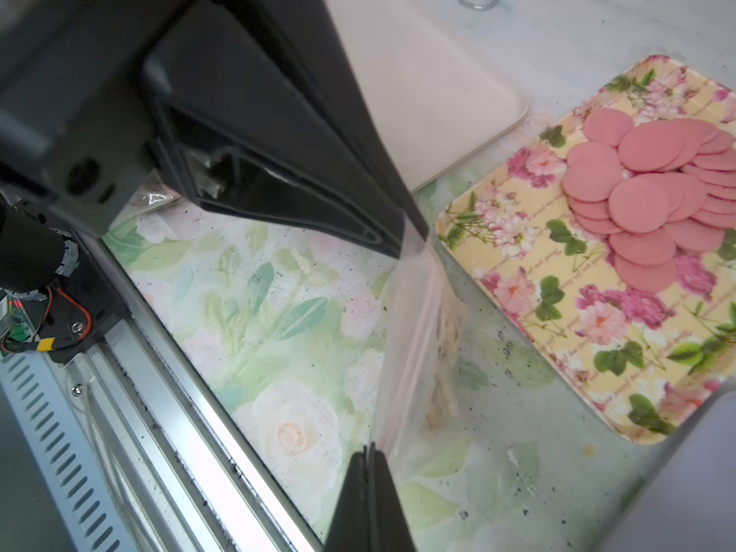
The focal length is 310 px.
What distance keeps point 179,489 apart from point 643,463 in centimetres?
33.1

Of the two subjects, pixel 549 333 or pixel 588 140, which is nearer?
pixel 549 333

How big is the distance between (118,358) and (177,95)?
29.7 cm

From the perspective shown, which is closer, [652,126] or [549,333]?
[549,333]

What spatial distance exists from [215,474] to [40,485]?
0.471 feet

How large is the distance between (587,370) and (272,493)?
0.806ft

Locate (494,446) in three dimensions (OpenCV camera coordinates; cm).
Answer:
(9.0, 11.4, 21.6)

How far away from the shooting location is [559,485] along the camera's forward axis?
0.669 ft

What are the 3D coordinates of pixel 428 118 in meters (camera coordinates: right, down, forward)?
(0.064, -0.155, 0.335)

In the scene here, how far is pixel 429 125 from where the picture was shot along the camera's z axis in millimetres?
331

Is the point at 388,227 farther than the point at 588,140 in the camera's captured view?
No

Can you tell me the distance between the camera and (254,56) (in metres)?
0.07

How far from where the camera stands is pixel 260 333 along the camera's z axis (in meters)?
0.27

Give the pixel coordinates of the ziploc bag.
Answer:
(412, 344)

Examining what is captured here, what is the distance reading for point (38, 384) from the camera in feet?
0.88

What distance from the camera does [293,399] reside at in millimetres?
242

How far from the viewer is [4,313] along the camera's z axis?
0.28 meters

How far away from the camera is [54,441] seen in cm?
24.7
